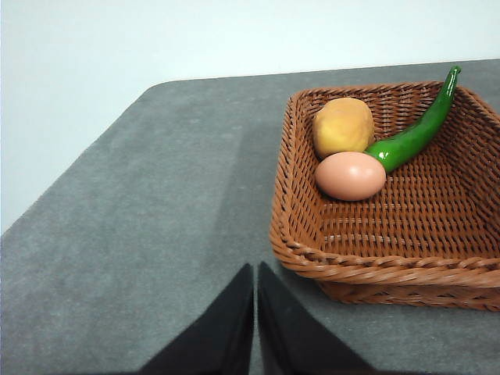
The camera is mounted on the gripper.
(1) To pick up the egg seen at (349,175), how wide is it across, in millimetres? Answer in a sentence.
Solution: The estimated width of the egg seen at (349,175) is 59 millimetres.
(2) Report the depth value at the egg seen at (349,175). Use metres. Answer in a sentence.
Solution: Measured from the camera, the egg seen at (349,175) is 0.30 metres away.
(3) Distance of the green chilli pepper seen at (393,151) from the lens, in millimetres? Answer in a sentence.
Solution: Relative to the camera, the green chilli pepper seen at (393,151) sits at a depth of 335 millimetres.
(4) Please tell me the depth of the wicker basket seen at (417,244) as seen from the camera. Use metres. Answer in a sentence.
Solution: The wicker basket seen at (417,244) sits 0.27 metres from the camera.
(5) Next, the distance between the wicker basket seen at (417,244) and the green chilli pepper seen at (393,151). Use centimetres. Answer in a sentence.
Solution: Measured point to point, the wicker basket seen at (417,244) and the green chilli pepper seen at (393,151) are 10 centimetres apart.
